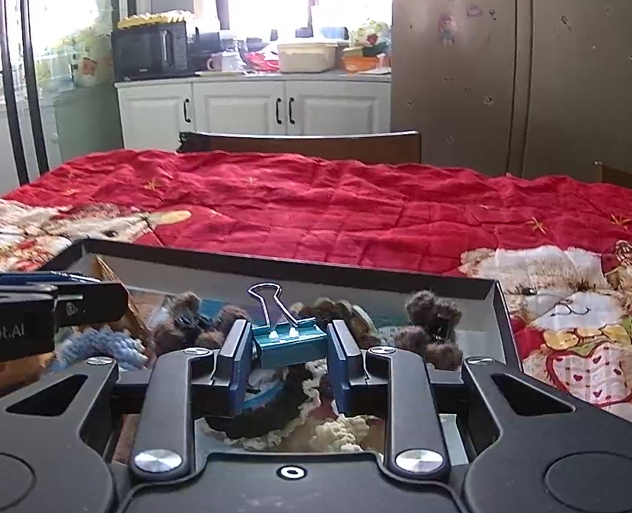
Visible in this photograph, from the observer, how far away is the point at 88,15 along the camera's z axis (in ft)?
5.898

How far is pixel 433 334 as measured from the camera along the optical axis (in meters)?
0.220

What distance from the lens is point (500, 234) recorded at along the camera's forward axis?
41.4cm

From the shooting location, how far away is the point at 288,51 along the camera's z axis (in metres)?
1.760

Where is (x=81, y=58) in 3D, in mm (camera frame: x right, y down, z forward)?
(-1170, -982, 1844)

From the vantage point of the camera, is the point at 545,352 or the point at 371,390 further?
the point at 545,352

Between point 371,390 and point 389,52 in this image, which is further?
point 389,52

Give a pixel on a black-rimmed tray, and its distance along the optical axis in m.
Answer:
(294, 269), 0.301 m

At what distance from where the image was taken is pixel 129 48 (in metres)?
1.882

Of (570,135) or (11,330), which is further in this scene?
(570,135)

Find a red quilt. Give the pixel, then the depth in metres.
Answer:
[353, 206], 0.483 metres

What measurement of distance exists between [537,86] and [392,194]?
0.996m

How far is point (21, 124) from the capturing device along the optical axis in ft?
5.220

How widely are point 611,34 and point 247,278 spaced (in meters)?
1.399

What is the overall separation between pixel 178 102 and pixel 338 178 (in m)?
1.593

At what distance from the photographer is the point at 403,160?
2.458ft

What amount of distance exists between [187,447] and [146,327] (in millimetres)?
227

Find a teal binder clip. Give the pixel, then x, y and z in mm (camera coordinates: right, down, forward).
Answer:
[288,343], at (-8, 27, 136)

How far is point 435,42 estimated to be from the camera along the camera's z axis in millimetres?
1210

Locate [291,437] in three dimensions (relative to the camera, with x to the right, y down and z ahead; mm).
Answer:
(-11, 90, 207)
